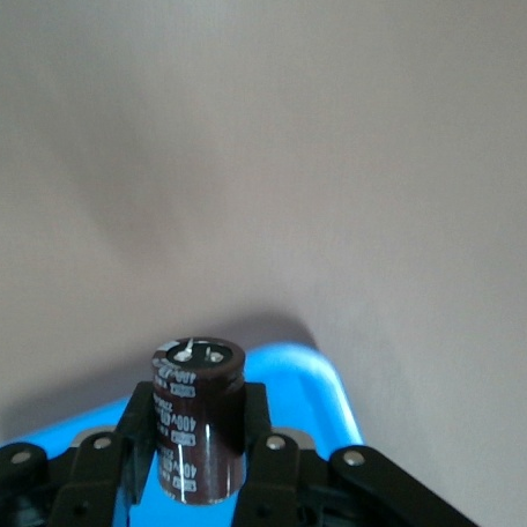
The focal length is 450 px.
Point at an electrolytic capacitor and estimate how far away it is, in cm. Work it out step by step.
Location: (197, 416)
Edge pixels: (199, 338), (199, 505)
Size in the image = 505 - 338 = 167 px
Physical size ≈ 5.1 cm
Depth = focal length × physical size / size in the image = 450 × 5.1 / 167 = 13.7 cm
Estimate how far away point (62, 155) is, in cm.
26.2
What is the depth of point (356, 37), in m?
0.251
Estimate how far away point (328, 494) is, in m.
0.105
